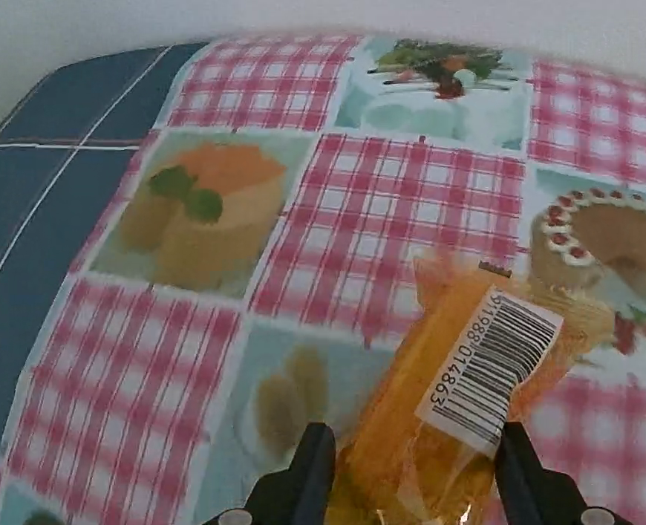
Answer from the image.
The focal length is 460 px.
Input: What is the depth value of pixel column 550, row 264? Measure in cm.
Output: 20.4 cm
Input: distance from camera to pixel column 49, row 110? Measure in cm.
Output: 40.6 cm
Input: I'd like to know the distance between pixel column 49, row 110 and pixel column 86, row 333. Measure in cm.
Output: 31.2 cm
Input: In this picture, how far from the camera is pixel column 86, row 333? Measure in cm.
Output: 23.3 cm
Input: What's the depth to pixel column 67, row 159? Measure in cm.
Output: 33.6 cm
